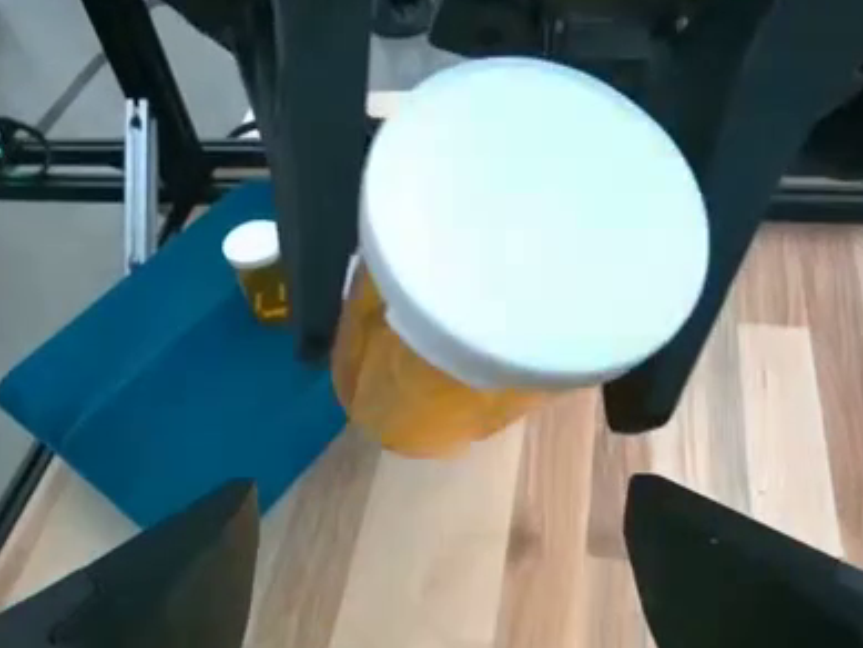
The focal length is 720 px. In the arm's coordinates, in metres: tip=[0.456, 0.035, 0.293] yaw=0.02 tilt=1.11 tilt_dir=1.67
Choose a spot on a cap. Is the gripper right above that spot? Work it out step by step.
Cap: at (529, 191)
Going straight down, the gripper lands at: (440, 502)
Offset right in the picture ≈ 0.015 m
Offset up in the picture ≈ 0.020 m
Picture right, in the arm's axes = (cos(yaw), sin(yaw)) = (cos(0.02), sin(0.02)) = (1.000, 0.020)
Picture up, in the arm's axes = (-sin(yaw), cos(yaw)) = (-0.020, 1.000)
Move = offset right * picture right + offset up * picture up = 0.015 * (1.000, 0.020) + 0.020 * (-0.020, 1.000) = (0.015, 0.020) m
New position = tip + move = (0.456, 0.035) + (0.015, 0.020) = (0.471, 0.055) m
Distance to move = sqrt(0.015^2 + 0.020^2) = 0.025 m
Lined up (within 0.02 m)? 0.025 >= 0.02, so no
